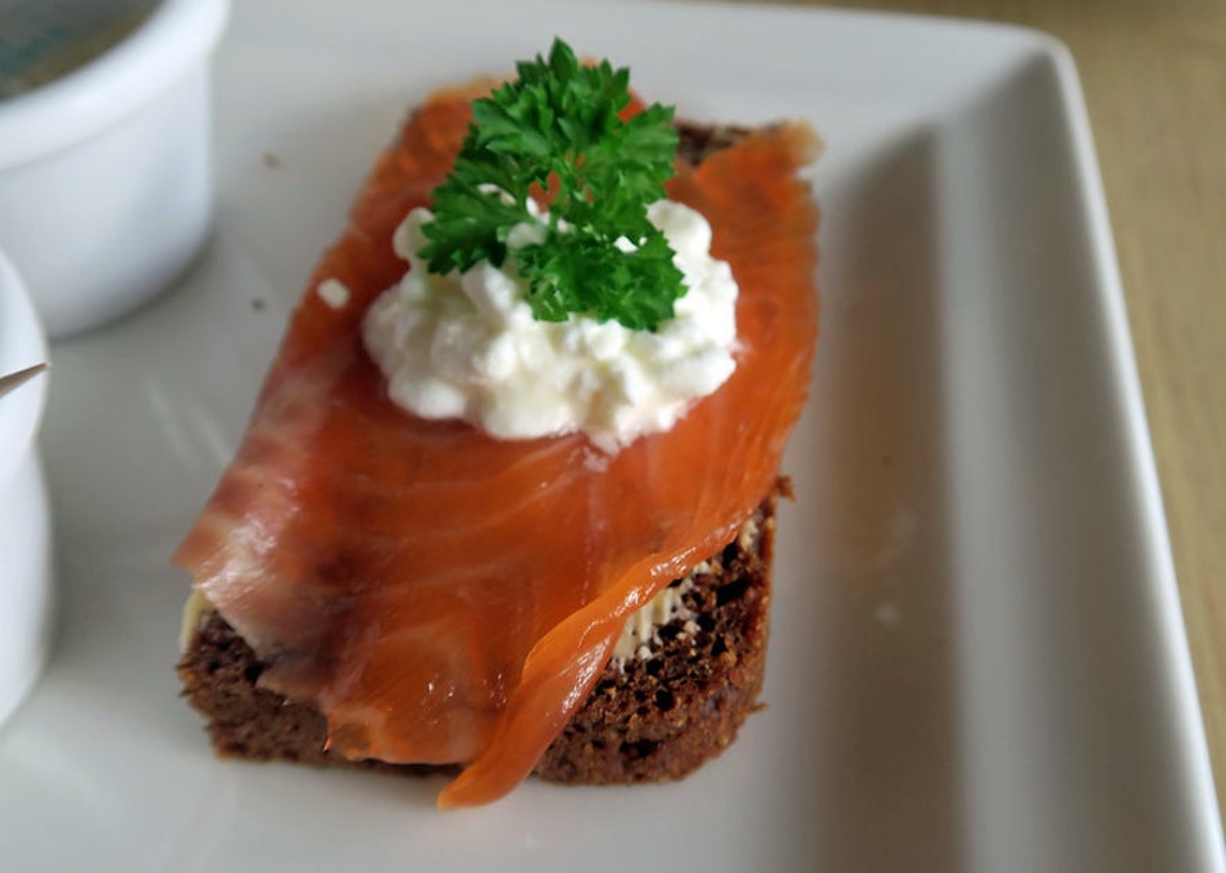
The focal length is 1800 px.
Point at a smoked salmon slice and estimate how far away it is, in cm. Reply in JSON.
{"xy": [475, 516], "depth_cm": 22.8}
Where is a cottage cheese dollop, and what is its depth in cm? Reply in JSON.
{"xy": [553, 361], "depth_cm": 22.9}
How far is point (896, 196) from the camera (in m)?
0.30
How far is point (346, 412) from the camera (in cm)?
23.9
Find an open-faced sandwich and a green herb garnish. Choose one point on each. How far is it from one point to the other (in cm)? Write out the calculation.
Open-faced sandwich: at (519, 453), depth ≈ 23.1 cm
Green herb garnish: at (581, 183), depth ≈ 23.7 cm
Offset across the image ≈ 3.6 cm
Depth offset = 23.7 - 23.1 = 0.6 cm
Straight-line distance = √(offset across the image² + depth offset²) = √(3.6² + 0.6²) = 3.6 cm
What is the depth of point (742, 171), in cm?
28.1
